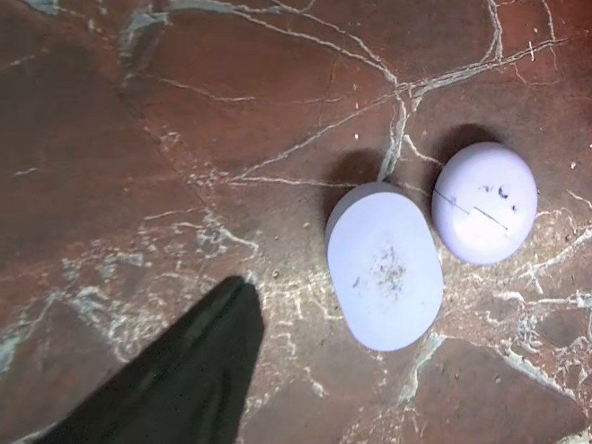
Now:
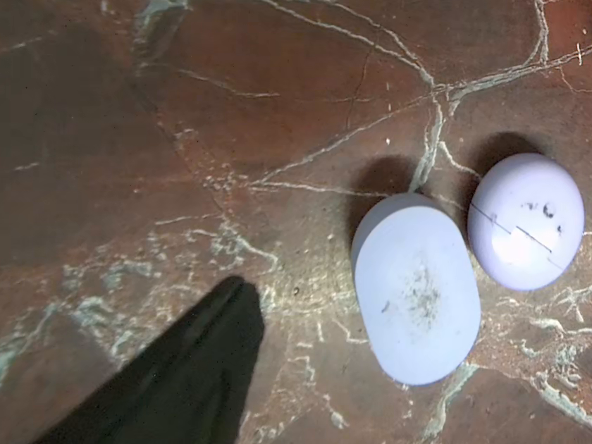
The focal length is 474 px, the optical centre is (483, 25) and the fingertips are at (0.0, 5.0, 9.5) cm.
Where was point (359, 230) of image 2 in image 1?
[332, 216]
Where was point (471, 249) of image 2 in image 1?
[435, 230]
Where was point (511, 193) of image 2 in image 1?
[469, 178]
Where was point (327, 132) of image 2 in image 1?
[300, 130]
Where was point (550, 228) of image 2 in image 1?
[506, 208]
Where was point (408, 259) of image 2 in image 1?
[375, 239]
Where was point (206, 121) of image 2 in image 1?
[188, 124]
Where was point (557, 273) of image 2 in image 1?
[514, 248]
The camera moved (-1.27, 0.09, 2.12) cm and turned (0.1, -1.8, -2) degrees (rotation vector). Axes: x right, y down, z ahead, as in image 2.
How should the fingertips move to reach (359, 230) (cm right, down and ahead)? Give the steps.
Same point in image 1: (332, 216)
Lens distortion: small
Without the rotation = (332, 216) rotated by (-0.1, 1.8, 2) degrees = (342, 210)
Parallax in y = 210 − 230 = -20 px
Pixels from centre = 210 − 25 = 185 px
Depth = (focal length × move down − pixels from centre × move ahead) / parallax = (474 × 0.09 − 185 × 2.12) / (-20) = (42.66 − 392.2) / (-20) = -349.54 / (-20) = 17.5 cm
Right of the camera ≈ -4.5 cm
Down from the camera ≈ 7.0 cm
Offset = (right, down, depth) − fingertips = (-4.5, 7.0, 17.5) − (0.0, 5.0, 9.5) = (-4.5, 2.0, 8.0) cm
If I closed now, would that point be between the fingertips? no
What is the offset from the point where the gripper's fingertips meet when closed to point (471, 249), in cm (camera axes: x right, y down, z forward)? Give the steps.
Same point in image 1: (435, 230)
Lens distortion: small
Without the rotation = (435, 230) rotated by (-0.1, 1.8, 2) degrees = (443, 229)
Parallax in x = 443 − 471 = -28 px
Pixels from centre = 443 − 483 = -40 px
Depth = (focal length × move right − pixels from centre × move ahead) / parallax = (474 × (-1.27) − (-40) × 2.12) / (-28) = (-601.98 − (-84.8)) / (-28) = -517.18 / (-28) = 18.5 cm
Right of the camera ≈ -0.5 cm
Down from the camera ≈ 8.2 cm
Offset = (right, down, depth) − fingertips = (-0.5, 8.2, 18.5) − (0.0, 5.0, 9.5) = (-0.5, 3.2, 9.0) cm
If I closed now, would that point be between the fingertips? no
